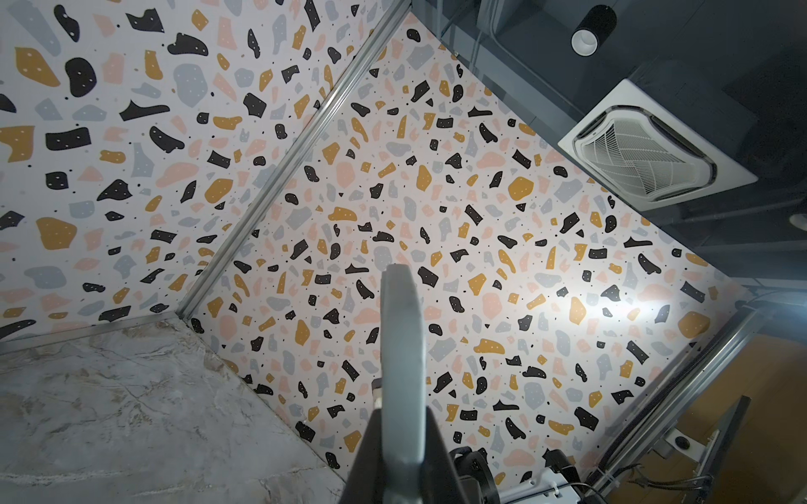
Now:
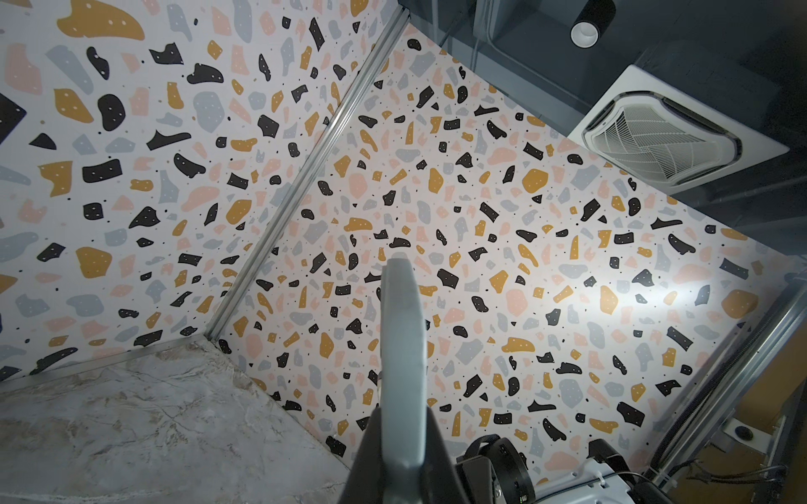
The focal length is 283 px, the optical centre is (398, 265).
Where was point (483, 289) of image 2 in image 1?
[461, 290]
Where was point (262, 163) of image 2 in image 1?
[246, 143]
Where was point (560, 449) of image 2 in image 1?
[519, 446]
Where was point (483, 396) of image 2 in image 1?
[452, 392]
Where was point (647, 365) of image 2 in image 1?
[605, 374]
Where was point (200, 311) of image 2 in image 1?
[173, 289]
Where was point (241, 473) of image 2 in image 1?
[206, 455]
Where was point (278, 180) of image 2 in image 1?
[262, 161]
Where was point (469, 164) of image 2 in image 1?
[458, 165]
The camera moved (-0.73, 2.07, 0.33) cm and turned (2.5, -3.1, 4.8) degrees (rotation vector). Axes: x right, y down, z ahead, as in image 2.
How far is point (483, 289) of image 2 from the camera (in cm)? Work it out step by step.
In image 1: (461, 290)
Lens distortion: small
Without the rotation = (461, 290) rotated by (-2.5, 3.1, -4.8) degrees = (480, 297)
Shift in y = 297 - 289 = 8 px, too small to triangulate
Depth by eye ≈ 72.2 cm
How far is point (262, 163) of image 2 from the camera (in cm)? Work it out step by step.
In image 1: (246, 143)
Lens distortion: small
Without the rotation = (246, 143) rotated by (-2.5, 3.1, -4.8) degrees = (259, 172)
Shift in y = 172 - 163 = 9 px, too small to triangulate
Depth by eye ≈ 61.6 cm
